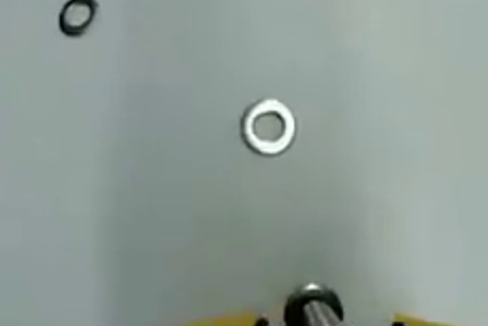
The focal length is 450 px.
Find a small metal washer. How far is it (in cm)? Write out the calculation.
Pixel: (267, 107)
Endpoints: (249, 108), (286, 146)
Size in the image = sqrt((286 - 249)**2 + (146 - 108)**2) = 53 px
Real size ~ 1.9 cm
Distance = focal length * real size / size in the image = 450 * 1.9 / 53 = 16.1 cm
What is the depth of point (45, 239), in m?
0.144
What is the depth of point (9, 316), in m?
0.135
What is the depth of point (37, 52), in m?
0.163
